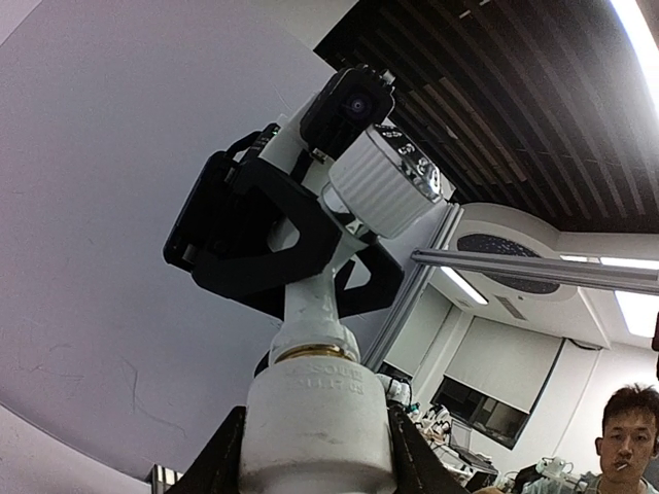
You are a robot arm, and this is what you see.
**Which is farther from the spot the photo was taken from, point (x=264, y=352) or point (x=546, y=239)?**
Point (x=546, y=239)

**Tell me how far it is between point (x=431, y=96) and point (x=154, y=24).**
1917 millimeters

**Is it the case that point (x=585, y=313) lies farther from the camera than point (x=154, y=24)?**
Yep

